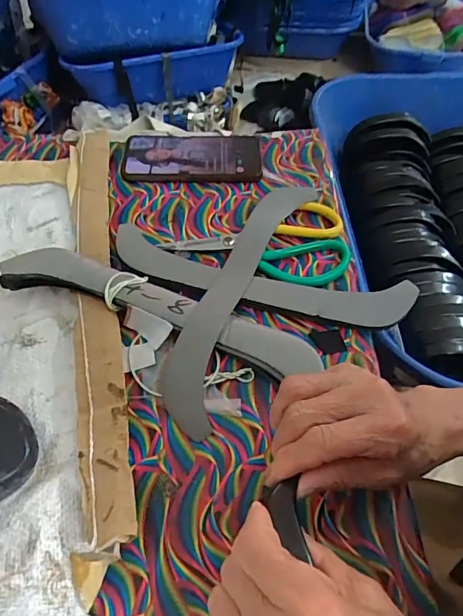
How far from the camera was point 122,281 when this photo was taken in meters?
0.407

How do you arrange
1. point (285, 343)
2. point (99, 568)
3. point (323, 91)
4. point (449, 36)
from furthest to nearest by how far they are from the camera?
point (449, 36) > point (323, 91) > point (285, 343) > point (99, 568)

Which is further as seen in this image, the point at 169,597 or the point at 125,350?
the point at 125,350

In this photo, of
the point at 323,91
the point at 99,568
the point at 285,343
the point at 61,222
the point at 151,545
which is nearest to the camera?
the point at 99,568

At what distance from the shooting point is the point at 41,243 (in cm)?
46.5

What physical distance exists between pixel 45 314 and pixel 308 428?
0.899 feet

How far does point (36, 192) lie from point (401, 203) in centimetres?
52.2

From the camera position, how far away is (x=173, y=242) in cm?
46.7

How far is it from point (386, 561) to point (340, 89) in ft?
2.361

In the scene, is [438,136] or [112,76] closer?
[438,136]

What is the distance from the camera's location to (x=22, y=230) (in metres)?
0.475

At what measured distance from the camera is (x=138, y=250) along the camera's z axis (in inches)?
17.63

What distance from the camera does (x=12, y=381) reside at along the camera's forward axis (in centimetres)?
37.7

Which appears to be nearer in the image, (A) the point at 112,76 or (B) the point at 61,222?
(B) the point at 61,222

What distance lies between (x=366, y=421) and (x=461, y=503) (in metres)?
0.265

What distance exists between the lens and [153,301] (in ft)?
1.316

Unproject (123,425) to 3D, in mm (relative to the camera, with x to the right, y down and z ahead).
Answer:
(-79, 86, 327)

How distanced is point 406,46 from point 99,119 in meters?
1.518

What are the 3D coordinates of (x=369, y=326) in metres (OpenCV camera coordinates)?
(0.124, 0.017, 0.406)

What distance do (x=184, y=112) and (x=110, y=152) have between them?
1141mm

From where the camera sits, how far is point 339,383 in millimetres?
280

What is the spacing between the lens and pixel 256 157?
0.551m

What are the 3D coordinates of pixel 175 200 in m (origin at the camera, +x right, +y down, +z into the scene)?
(-0.064, -0.123, 0.509)
